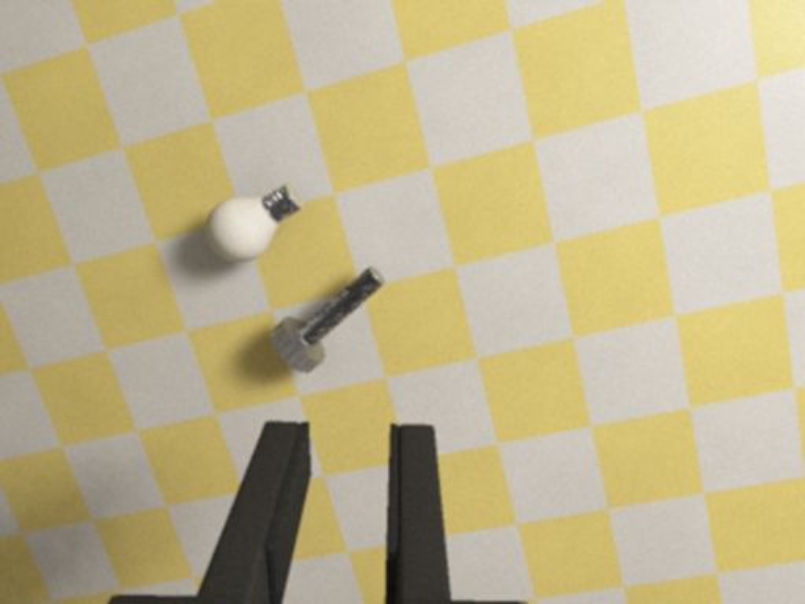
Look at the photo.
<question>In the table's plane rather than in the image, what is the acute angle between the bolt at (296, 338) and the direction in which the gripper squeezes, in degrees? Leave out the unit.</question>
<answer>43</answer>
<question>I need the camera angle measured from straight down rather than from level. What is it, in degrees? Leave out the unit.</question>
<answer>14</answer>
